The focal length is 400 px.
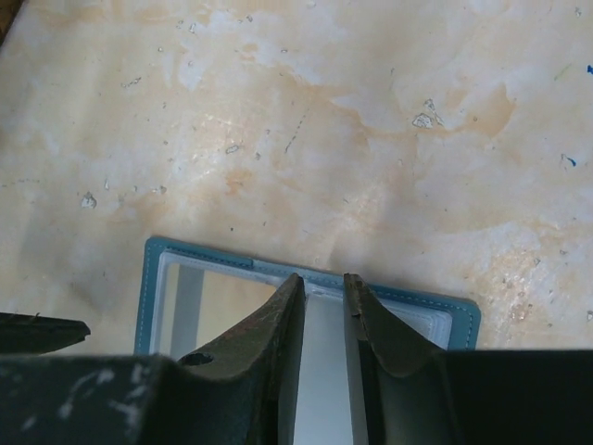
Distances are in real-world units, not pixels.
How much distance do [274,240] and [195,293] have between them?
1.77 inches

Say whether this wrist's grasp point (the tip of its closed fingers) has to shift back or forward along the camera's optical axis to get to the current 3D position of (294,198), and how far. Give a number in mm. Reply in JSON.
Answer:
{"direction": "forward", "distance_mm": 32}

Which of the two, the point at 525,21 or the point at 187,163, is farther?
the point at 187,163

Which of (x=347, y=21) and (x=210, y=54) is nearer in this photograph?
(x=347, y=21)

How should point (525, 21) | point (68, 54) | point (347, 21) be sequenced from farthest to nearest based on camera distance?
point (68, 54), point (347, 21), point (525, 21)

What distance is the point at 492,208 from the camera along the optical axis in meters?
0.154

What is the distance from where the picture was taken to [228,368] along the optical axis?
0.219 feet

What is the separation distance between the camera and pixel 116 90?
0.205 m

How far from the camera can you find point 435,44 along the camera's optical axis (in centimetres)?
15.6

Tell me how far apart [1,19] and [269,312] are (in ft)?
0.711

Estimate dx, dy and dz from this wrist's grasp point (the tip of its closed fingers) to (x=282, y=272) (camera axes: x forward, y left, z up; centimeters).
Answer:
(3.3, 1.7, -0.1)

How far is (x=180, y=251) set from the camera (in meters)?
0.196

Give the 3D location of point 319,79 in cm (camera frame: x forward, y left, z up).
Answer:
(17.3, -1.0, 6.2)

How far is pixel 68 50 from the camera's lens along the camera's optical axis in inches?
8.33

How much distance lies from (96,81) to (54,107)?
29 millimetres

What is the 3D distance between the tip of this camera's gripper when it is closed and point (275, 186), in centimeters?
5.4

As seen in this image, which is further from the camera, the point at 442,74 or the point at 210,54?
the point at 210,54

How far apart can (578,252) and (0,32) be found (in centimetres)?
29.1

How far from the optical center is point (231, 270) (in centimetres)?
18.7

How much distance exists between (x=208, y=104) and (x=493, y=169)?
0.129m

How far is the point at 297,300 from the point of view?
140 mm

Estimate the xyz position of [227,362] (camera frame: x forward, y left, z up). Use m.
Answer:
(0.071, 0.012, -0.024)

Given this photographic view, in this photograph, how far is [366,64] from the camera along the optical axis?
166mm

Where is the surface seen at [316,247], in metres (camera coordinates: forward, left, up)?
(0.179, -0.009, -0.011)

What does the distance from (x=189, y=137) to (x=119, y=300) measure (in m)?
0.092

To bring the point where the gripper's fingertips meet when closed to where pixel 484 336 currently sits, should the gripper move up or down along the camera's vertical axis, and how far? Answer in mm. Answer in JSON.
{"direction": "down", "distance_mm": 26}

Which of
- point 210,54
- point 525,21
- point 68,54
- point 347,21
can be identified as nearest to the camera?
point 525,21
